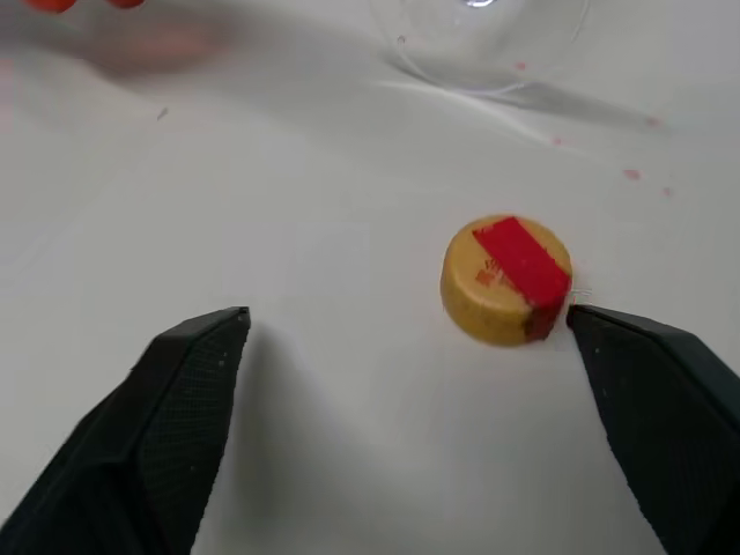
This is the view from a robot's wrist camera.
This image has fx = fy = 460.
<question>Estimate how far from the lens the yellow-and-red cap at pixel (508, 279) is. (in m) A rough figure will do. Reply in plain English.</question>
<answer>The yellow-and-red cap at pixel (508, 279) appears at a camera distance of 0.10 meters.</answer>
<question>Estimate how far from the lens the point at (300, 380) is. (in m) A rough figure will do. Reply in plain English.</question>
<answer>The point at (300, 380) appears at a camera distance of 0.10 meters.</answer>
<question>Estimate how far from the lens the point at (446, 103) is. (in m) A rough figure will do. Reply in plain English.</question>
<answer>The point at (446, 103) appears at a camera distance of 0.16 meters.</answer>
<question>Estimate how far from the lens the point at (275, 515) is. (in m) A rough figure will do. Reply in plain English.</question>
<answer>The point at (275, 515) appears at a camera distance of 0.09 meters.</answer>
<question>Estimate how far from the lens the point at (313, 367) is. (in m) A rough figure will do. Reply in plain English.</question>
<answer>The point at (313, 367) appears at a camera distance of 0.11 meters.</answer>
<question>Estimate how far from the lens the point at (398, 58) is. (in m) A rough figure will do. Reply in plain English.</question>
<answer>The point at (398, 58) appears at a camera distance of 0.17 meters.</answer>
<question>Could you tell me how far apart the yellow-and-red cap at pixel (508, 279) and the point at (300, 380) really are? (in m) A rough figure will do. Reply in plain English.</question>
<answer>The real-world distance between the yellow-and-red cap at pixel (508, 279) and the point at (300, 380) is approximately 0.05 meters.</answer>
